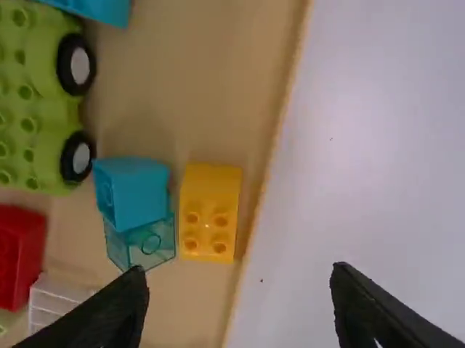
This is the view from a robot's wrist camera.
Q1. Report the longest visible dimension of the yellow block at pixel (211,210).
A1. About 2.2 inches.

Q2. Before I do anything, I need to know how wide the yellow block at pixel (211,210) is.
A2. About 1.3 inches.

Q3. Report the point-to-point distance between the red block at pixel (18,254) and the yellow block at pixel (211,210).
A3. About 5.0 inches.

